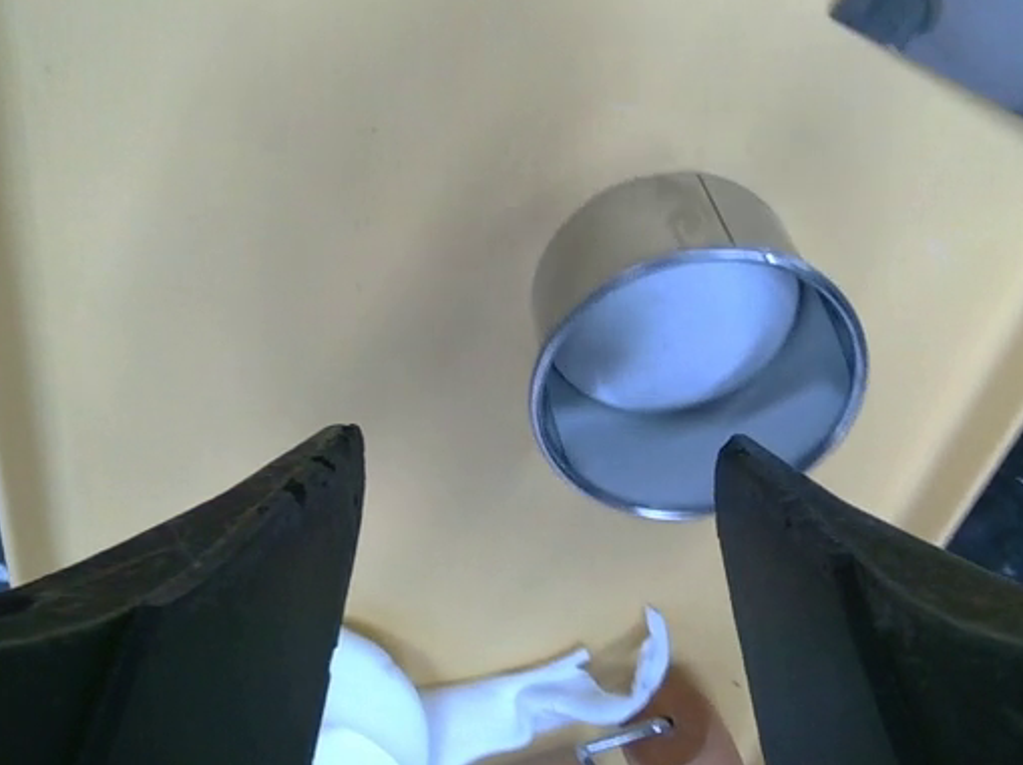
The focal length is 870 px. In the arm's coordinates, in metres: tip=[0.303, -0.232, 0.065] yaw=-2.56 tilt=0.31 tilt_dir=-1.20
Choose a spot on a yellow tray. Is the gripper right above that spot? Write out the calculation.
Yellow tray: pixel (300, 69)
Spot straight below the gripper: (532, 418)
Gap right in the image ≈ -0.039 m
Gap up in the image ≈ 0.054 m
Image right, in the arm's axes = (cos(yaw), sin(yaw)) = (cos(-2.56), sin(-2.56)) = (-0.836, -0.549)
Image up, in the arm's axes = (-sin(yaw), cos(yaw)) = (0.549, -0.836)
Move = gap right * image right + gap up * image up = -0.039 * (-0.836, -0.549) + 0.054 * (0.549, -0.836) = (0.062, -0.024) m
Target = tip + move = (0.303, -0.232) + (0.062, -0.024) = (0.365, -0.256) m
Distance to move = sqrt(0.062^2 + (-0.024)^2) = 0.066 m
Lined up (within 0.02 m)? 0.066 >= 0.02, so no
